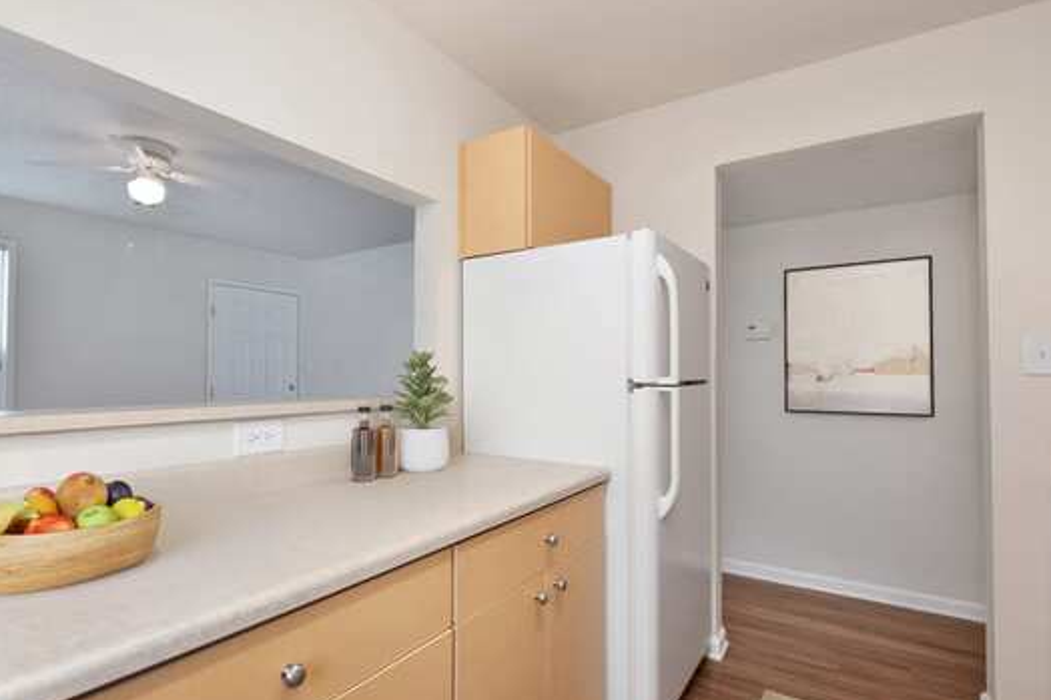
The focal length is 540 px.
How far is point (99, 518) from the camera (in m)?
0.86
